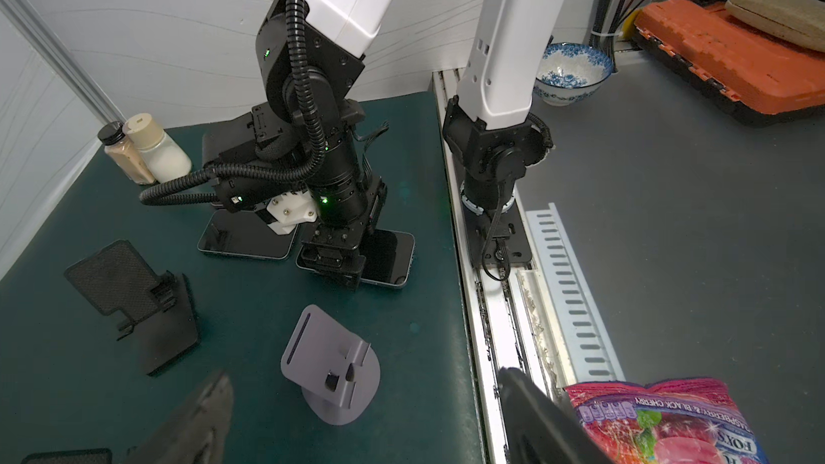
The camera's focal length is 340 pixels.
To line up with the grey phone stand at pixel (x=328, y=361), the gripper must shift left.
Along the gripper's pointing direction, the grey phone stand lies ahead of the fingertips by 15 cm.
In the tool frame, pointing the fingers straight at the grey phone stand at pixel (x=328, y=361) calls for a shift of 3 cm left and 17 cm down.
